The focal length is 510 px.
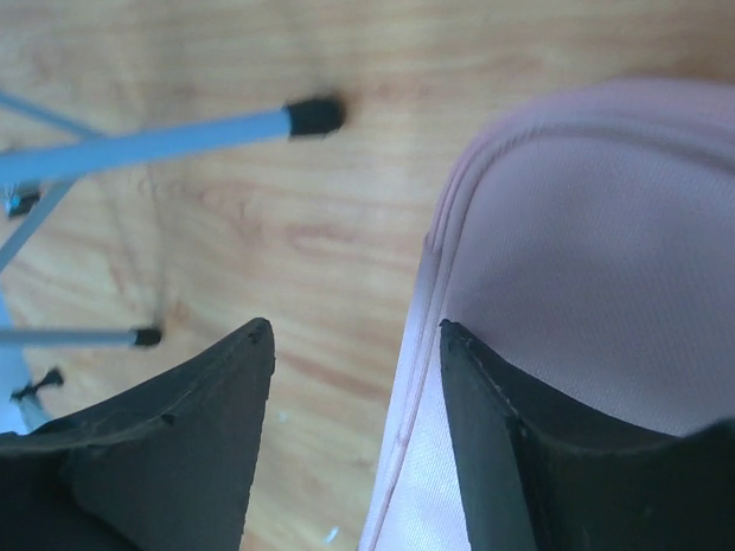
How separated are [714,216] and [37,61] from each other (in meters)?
0.480

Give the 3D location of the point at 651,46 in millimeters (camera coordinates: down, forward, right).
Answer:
(-77, 167, 96)

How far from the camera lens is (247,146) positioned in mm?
302

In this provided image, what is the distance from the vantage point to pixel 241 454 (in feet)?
0.365

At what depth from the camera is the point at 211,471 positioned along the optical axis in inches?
3.64

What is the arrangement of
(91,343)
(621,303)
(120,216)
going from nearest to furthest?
(621,303)
(91,343)
(120,216)

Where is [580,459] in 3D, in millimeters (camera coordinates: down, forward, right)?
(17, 46, 20)

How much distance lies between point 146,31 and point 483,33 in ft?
0.746

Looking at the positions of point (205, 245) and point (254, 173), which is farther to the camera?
point (205, 245)

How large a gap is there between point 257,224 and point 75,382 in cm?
45.2

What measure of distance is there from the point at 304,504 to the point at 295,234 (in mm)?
234

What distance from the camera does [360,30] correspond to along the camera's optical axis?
0.753 feet

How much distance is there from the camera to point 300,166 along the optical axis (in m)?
0.281

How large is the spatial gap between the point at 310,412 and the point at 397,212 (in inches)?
6.90

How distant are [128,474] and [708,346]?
0.131 m

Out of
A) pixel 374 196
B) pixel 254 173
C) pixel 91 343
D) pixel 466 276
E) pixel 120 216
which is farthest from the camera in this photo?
pixel 120 216

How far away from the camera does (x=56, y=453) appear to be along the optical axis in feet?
0.166

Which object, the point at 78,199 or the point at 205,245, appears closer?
the point at 205,245

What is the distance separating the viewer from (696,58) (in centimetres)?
16.1

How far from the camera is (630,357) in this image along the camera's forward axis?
13.3cm

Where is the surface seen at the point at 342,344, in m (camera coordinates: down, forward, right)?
(0.042, 0.314, -0.015)

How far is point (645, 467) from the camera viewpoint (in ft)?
0.134
